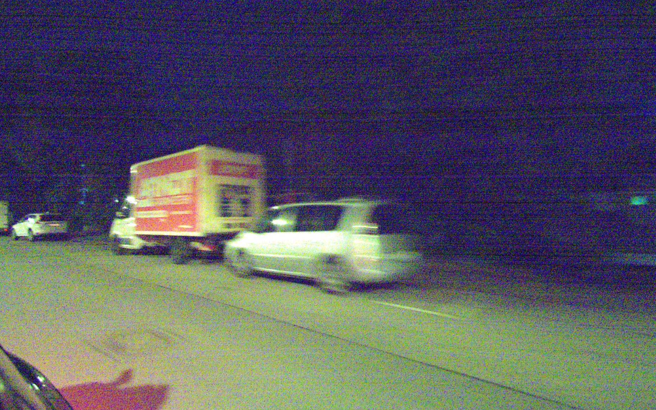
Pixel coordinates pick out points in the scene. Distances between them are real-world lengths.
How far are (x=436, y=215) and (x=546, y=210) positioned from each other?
2.89 meters

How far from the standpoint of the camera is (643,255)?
8562mm

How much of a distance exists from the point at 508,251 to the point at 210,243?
8206 millimetres

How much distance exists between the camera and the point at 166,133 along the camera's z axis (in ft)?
95.8

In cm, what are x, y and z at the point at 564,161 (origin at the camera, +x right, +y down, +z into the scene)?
(476, -85, 722)

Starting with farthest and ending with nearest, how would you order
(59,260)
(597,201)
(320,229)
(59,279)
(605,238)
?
(59,260) > (597,201) > (59,279) > (605,238) > (320,229)

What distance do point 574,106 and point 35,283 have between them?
474 inches

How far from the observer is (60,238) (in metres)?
22.0

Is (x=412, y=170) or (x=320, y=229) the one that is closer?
(x=320, y=229)

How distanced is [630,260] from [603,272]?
1533 mm

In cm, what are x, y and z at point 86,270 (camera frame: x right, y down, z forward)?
(-663, 173, 961)

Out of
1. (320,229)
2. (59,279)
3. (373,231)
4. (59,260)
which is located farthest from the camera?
(59,260)

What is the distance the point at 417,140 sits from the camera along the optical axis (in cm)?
949

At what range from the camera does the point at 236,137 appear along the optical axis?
2648 cm

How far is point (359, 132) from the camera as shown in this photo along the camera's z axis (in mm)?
9679

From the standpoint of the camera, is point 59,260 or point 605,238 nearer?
point 605,238

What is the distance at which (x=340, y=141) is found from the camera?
10017 millimetres

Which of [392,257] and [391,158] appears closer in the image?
[392,257]

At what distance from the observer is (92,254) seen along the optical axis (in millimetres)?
13794

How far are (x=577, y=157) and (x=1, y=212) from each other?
3730 cm

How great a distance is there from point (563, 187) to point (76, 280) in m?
11.6

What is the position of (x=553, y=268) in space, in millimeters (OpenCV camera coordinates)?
(4962, 1352, 7885)

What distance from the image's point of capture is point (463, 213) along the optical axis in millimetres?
11092
